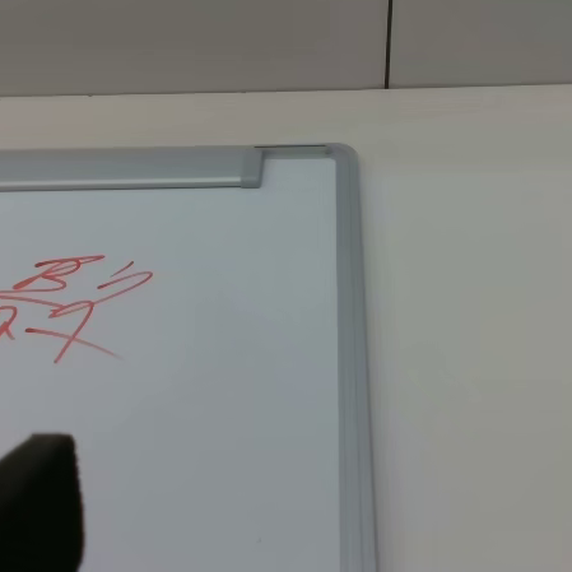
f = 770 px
how far is the zigzag near <56, 306> off the gripper centerline, left or right (inches)?
Answer:
6.4 inches left, more or less.
How far does the hand have to reach forward to get level with the zigzag near <56, 306> (inches)?
Answer:
Something like 14.2 inches.
